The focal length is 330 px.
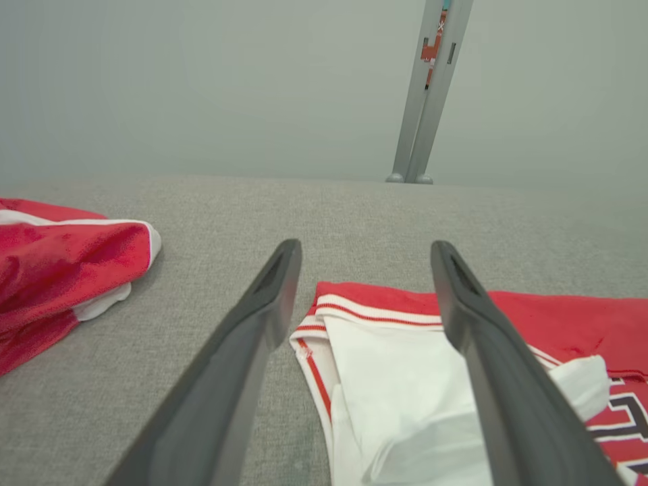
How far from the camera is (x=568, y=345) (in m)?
0.202

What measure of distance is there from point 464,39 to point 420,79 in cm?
9.8

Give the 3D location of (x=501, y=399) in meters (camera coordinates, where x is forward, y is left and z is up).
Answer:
(0.063, -0.035, -0.031)

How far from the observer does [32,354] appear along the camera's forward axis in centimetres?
18.8

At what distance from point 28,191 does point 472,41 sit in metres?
0.665

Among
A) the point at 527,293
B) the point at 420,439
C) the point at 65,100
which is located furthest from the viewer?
the point at 65,100

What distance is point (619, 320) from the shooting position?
21.6 cm

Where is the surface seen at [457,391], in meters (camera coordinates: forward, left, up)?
(0.165, -0.069, -0.076)

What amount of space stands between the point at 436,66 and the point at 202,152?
1.532ft

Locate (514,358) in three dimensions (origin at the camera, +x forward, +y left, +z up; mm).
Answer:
(67, -40, -24)

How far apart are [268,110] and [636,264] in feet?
1.889

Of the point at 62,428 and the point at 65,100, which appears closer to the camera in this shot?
the point at 62,428

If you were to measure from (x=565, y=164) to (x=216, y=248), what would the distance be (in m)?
0.794

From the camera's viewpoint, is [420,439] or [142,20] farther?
[142,20]

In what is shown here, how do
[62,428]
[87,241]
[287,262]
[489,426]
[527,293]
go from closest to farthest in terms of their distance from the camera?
[489,426] < [287,262] < [62,428] < [87,241] < [527,293]

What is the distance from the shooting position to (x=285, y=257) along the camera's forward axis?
0.099 meters

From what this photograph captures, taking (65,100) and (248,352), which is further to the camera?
(65,100)

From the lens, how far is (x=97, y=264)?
0.683 ft

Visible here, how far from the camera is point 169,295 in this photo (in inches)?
8.88

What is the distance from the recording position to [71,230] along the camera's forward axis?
206mm

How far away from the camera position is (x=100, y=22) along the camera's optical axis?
1.669 ft

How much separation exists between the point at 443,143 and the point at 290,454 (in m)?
0.647

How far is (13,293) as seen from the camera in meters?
0.176
